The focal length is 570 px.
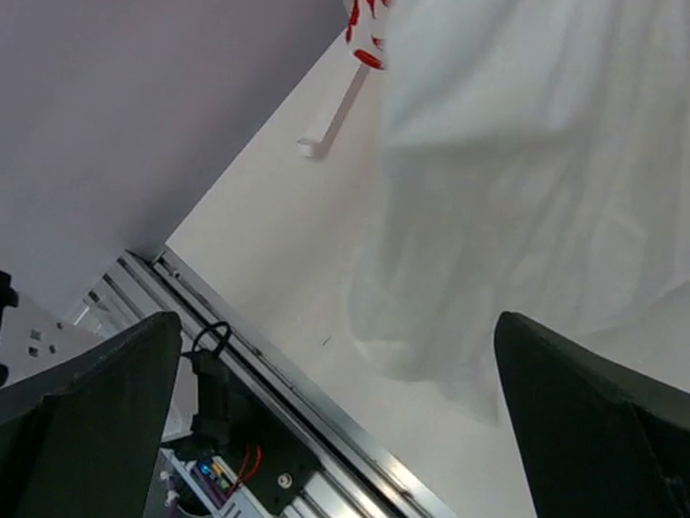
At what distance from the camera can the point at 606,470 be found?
0.294ft

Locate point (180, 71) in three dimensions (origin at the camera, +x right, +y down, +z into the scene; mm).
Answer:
(-199, -226, 678)

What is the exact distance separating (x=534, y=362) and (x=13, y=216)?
0.654m

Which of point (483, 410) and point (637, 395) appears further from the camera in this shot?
point (483, 410)

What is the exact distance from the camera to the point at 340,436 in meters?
0.567

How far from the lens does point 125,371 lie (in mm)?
113

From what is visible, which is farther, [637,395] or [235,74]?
[235,74]

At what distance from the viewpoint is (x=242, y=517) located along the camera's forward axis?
569mm

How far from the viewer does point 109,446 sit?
0.105m

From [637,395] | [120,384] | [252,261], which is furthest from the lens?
[252,261]

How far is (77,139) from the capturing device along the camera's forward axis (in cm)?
63.3

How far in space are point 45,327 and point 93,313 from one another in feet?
1.441

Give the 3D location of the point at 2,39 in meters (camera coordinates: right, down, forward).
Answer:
(-0.324, -0.207, 0.526)

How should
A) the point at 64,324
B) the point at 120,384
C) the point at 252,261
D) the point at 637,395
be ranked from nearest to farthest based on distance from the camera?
the point at 637,395 < the point at 120,384 < the point at 64,324 < the point at 252,261

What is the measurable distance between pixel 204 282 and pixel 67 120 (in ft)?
0.784

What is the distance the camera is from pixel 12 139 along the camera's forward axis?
0.580 metres

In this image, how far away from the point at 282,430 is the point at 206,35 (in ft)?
1.532

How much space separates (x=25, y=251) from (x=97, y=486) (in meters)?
0.652

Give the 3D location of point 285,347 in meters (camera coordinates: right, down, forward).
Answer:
(-0.065, 0.098, 0.624)

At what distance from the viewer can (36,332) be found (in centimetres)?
32.8

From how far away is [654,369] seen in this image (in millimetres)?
486

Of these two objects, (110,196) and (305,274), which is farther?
(110,196)

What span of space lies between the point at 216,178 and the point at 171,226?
0.092 meters
